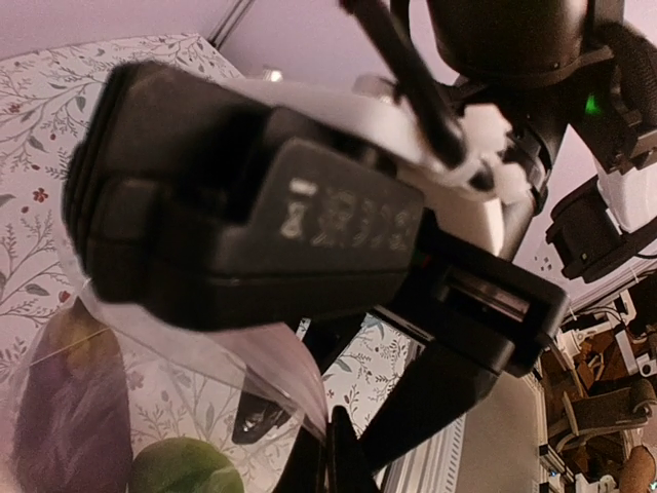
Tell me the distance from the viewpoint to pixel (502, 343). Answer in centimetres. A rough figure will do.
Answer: It's roughly 8 centimetres from the lens.
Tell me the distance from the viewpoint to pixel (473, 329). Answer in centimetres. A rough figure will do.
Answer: It's roughly 8 centimetres from the lens.
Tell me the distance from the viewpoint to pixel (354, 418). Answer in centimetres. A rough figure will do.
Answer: It's roughly 38 centimetres from the lens.
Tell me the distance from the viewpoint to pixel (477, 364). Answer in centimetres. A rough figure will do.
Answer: It's roughly 8 centimetres from the lens.
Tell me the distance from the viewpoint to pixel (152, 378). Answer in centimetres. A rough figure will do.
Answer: It's roughly 20 centimetres from the lens.
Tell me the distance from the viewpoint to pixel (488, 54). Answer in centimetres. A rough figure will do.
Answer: It's roughly 9 centimetres from the lens.
